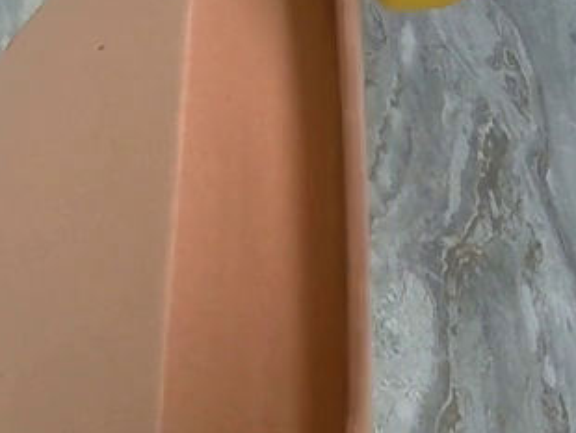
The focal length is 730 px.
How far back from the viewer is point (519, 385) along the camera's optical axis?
1.196 ft

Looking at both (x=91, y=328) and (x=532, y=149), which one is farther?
(x=532, y=149)

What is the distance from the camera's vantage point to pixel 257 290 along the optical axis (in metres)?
0.106

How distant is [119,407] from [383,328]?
0.707 feet

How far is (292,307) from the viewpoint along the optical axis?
11.0 cm

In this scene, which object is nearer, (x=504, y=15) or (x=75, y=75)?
(x=75, y=75)

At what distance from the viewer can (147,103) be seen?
0.118 m

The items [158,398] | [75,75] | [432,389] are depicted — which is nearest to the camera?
[158,398]

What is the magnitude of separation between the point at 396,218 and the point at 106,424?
0.829 feet

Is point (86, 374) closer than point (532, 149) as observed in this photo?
Yes

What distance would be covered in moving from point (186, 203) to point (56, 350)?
0.111 ft

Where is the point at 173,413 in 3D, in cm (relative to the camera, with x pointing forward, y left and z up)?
(8.9, 1.4, -2.5)

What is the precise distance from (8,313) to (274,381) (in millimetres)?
59

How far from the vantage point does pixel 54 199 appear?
0.437ft

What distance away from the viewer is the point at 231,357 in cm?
9.9

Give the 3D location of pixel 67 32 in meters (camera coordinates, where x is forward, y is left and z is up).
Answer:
(0.158, 0.048, 0.040)

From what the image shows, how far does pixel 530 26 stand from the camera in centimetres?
54.7

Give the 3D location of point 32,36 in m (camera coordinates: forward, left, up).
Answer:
(0.177, 0.063, 0.044)

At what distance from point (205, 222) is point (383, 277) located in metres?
0.216

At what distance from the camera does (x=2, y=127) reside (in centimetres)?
17.0

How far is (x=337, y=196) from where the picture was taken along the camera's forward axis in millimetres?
126

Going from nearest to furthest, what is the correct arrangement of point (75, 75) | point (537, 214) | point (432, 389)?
point (75, 75) → point (432, 389) → point (537, 214)

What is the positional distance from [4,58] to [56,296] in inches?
3.80
